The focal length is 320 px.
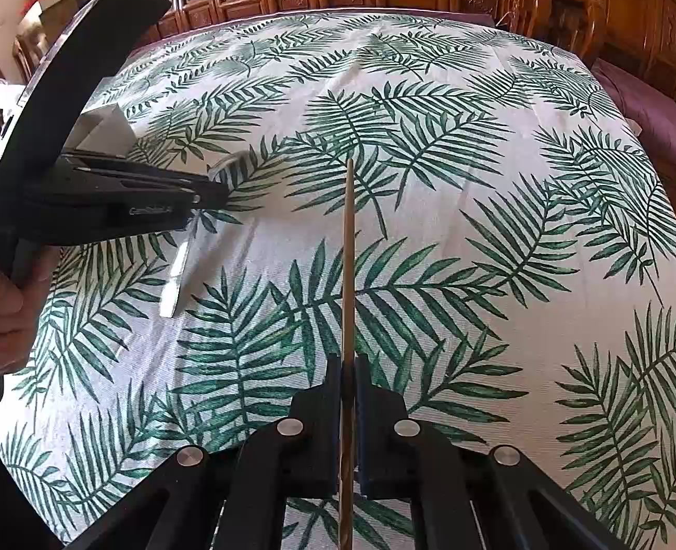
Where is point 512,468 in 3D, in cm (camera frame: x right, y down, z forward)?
(4.1, 4.5, 5.7)

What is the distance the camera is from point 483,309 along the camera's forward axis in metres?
0.153

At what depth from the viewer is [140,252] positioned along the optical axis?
20.0cm

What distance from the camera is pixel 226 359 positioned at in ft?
0.503

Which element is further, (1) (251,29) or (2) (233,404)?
(1) (251,29)

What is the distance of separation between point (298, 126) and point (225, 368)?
0.654ft

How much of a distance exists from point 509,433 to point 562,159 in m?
0.220

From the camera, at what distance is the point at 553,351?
135 millimetres

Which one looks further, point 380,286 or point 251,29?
point 251,29

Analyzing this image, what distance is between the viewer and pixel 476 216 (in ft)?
0.600

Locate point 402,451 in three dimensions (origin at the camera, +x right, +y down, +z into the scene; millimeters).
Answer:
(16, 44, 71)

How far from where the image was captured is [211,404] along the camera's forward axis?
14.2 centimetres

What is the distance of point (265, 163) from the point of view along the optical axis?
0.228m

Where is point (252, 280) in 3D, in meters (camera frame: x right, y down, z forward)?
(-0.048, 0.003, 0.176)

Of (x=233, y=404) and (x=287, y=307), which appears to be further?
(x=287, y=307)

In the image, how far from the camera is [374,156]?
0.219m

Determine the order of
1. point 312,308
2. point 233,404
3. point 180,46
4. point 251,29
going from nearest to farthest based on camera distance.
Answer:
point 233,404
point 312,308
point 251,29
point 180,46

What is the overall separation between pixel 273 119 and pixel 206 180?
0.358 feet

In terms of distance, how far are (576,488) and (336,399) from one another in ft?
0.439

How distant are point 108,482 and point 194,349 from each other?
103 mm

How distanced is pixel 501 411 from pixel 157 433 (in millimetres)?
173

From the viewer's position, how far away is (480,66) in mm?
300

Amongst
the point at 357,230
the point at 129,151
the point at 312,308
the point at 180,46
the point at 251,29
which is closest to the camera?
the point at 312,308
